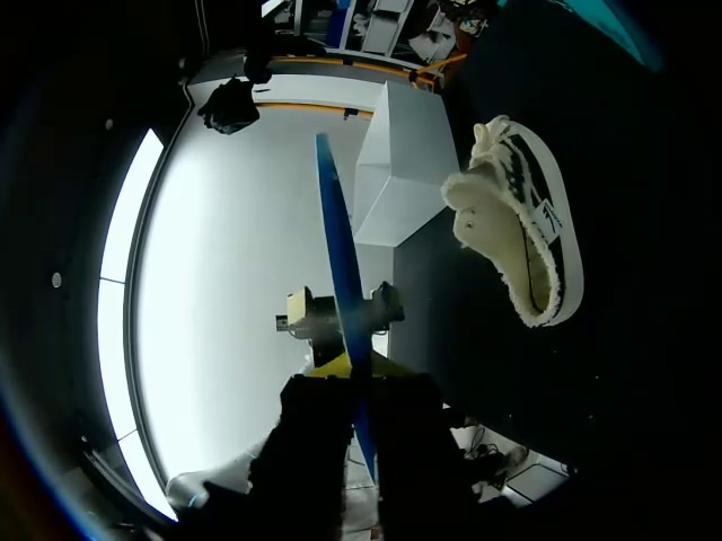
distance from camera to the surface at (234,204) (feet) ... 4.9
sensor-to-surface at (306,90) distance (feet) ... 5.4
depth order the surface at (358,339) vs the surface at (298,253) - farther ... surface at (298,253)
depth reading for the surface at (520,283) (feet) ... 0.7
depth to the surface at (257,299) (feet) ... 4.7
